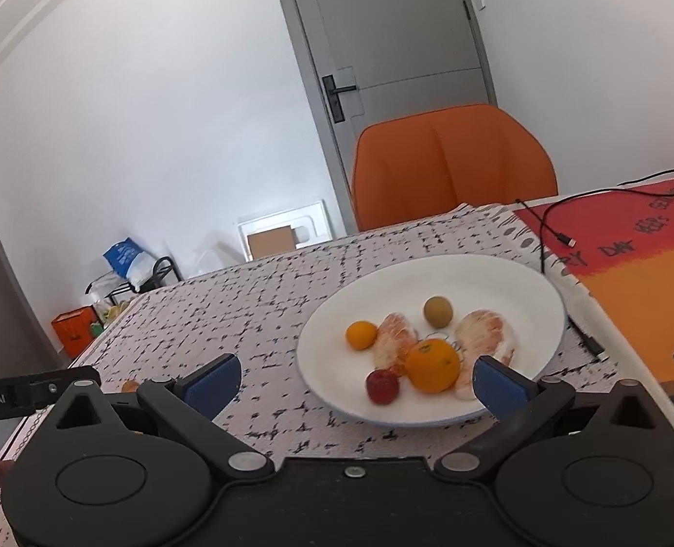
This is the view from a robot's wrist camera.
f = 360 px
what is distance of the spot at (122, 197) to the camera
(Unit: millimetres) 1825
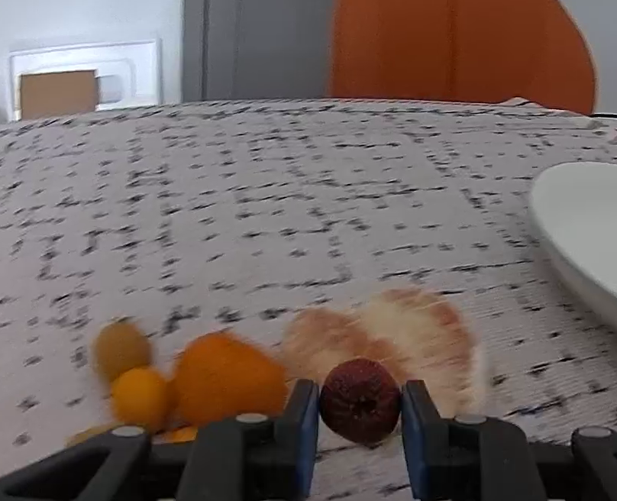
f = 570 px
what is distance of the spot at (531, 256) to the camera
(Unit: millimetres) 322
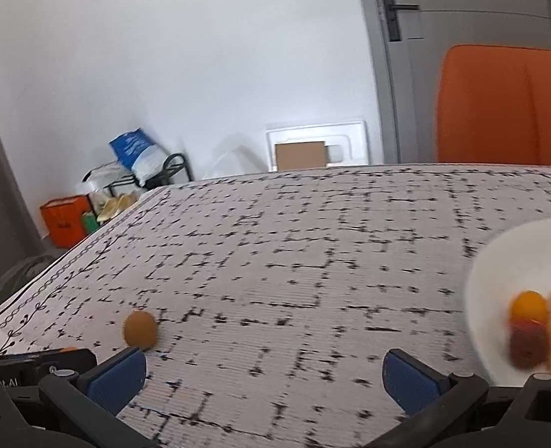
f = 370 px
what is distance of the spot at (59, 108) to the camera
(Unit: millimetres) 1998
